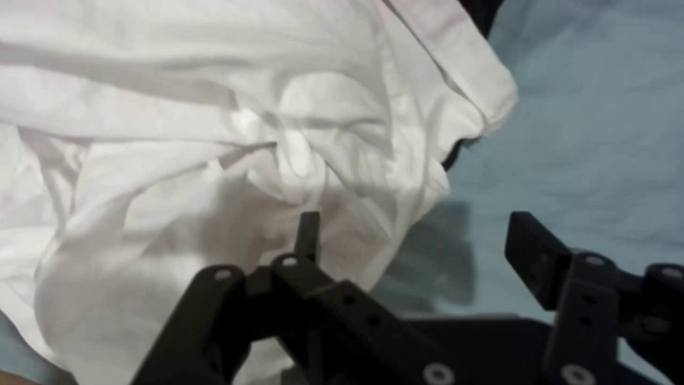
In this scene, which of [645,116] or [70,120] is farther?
[645,116]

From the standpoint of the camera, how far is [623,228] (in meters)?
0.34

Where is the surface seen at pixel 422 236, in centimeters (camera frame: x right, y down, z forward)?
(6.6, 3.6, 33.3)

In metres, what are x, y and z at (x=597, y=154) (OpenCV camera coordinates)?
(0.204, -0.032, 0.316)

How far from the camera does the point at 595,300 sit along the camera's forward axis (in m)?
0.09

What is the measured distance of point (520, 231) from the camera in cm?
15.3

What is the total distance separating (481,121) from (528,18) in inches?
4.73

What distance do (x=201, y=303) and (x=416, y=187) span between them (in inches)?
5.70

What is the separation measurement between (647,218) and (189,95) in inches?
14.41

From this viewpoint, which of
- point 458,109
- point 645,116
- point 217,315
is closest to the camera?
point 217,315

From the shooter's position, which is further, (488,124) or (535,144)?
(535,144)

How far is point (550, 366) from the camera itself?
0.236ft

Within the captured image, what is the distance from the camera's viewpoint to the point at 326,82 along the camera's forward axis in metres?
0.20

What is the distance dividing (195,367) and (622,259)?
1.243 ft

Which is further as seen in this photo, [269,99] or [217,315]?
[269,99]

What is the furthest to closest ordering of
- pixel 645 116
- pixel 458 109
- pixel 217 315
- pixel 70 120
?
pixel 645 116 → pixel 458 109 → pixel 70 120 → pixel 217 315

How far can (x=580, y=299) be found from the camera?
0.307ft

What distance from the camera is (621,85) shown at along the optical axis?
303 mm

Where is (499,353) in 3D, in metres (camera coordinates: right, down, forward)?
(0.034, 0.035, 0.085)

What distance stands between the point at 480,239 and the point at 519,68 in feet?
0.46

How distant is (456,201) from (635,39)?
0.589 feet

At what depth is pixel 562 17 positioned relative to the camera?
293mm

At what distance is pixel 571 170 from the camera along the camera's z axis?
1.052 ft
